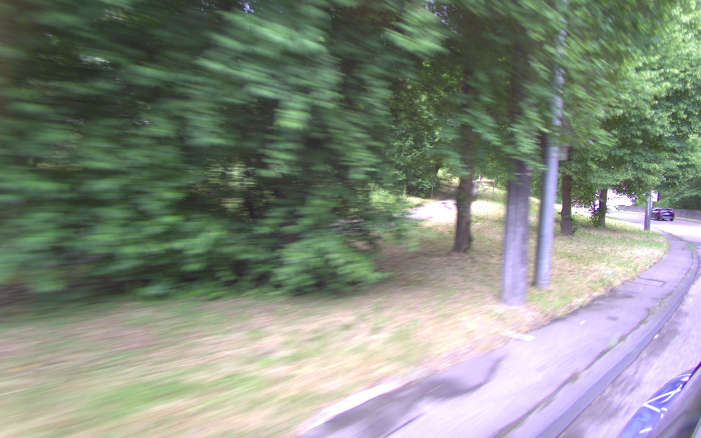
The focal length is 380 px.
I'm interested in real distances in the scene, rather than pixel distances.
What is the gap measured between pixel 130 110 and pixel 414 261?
20.0 ft

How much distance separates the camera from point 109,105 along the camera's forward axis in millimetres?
4780

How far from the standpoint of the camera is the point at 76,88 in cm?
374

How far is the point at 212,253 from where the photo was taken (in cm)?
463

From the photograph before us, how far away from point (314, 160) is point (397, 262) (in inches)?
189

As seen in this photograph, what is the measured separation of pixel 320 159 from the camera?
14.5 ft

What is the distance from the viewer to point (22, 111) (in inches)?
151

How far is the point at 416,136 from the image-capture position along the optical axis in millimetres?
5870

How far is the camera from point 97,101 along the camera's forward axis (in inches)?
172

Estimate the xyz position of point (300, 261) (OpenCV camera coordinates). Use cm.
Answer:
(-57, 47, 430)

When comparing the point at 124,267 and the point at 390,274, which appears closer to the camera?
the point at 124,267

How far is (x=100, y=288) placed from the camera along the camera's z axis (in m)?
5.21

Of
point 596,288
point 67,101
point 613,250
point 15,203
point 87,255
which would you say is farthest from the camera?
point 613,250

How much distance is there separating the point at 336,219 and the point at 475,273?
3598 mm

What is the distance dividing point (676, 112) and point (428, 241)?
10426 mm

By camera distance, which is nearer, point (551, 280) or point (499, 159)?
point (499, 159)

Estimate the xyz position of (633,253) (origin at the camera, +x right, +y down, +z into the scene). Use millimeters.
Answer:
(9152, 1080, 12265)

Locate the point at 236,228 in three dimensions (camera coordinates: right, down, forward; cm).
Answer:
(-153, 12, 505)

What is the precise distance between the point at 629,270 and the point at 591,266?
0.79 meters

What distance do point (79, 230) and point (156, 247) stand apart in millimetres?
867

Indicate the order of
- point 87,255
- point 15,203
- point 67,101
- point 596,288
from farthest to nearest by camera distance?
point 596,288 → point 67,101 → point 87,255 → point 15,203

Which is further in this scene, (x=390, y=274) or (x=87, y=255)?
(x=390, y=274)

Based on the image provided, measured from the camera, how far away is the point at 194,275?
502 cm
